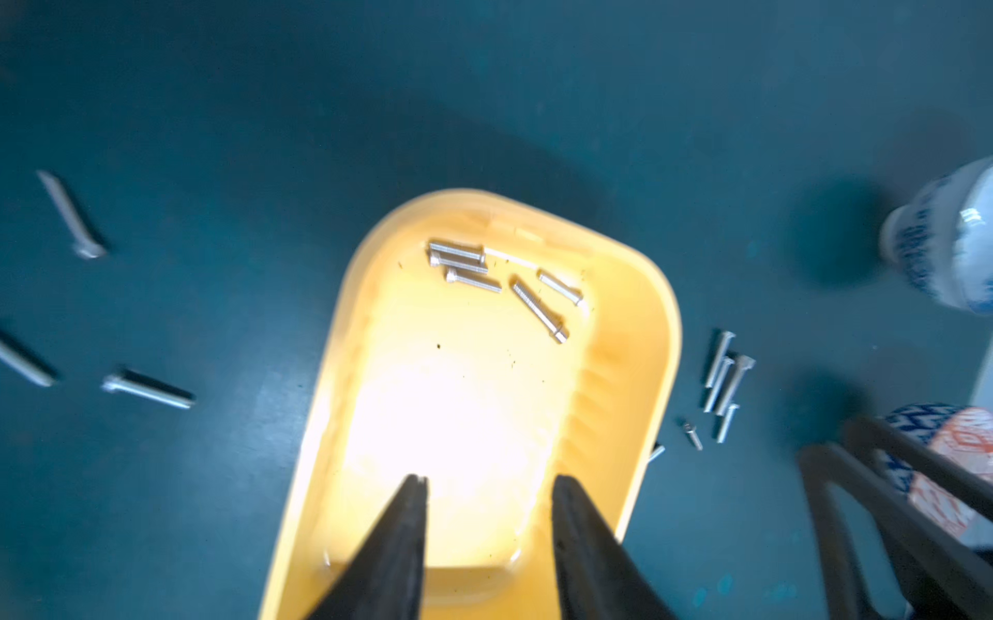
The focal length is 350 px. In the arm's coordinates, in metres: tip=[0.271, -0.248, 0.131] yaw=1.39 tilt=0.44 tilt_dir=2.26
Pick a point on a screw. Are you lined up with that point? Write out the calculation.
Screw: at (525, 293)
Spot straight below the gripper: (436, 365)
Offset right in the picture ≈ 0.055 m
Offset up in the picture ≈ 0.038 m
Picture right, in the arm's axes = (cos(yaw), sin(yaw)) = (cos(1.39), sin(1.39)) = (0.180, 0.984)
Picture up, in the arm's axes = (-sin(yaw), cos(yaw)) = (-0.984, 0.180)
Move = offset right × picture right + offset up × picture up = 0.055 × (0.180, 0.984) + 0.038 × (-0.984, 0.180) = (-0.027, 0.061) m
Target = tip + move = (0.271, -0.248) + (-0.027, 0.061) = (0.244, -0.187) m
Distance to move = √((-0.027)² + 0.061²) = 0.067 m
Lined up (within 0.02 m)? 0.067 ≥ 0.02, so no
